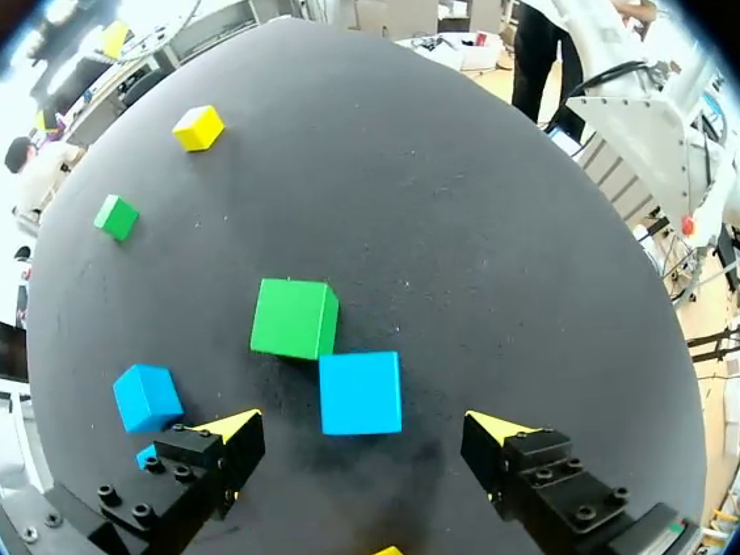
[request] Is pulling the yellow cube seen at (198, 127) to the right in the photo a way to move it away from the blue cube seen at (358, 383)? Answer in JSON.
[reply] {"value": "no"}
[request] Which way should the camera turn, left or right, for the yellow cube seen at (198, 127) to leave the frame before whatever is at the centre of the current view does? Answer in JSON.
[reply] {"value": "right"}
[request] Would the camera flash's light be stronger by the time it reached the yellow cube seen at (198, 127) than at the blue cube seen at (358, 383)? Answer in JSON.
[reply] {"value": "no"}
